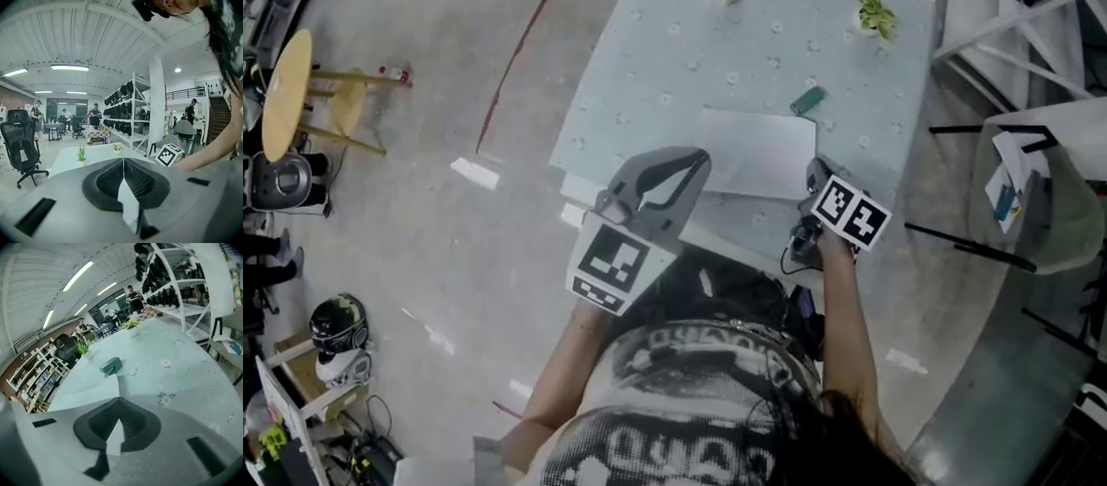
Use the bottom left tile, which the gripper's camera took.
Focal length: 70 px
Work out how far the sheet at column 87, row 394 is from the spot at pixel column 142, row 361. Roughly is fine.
about 0.2 m
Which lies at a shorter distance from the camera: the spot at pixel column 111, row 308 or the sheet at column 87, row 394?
the sheet at column 87, row 394
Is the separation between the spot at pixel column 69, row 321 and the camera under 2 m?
no
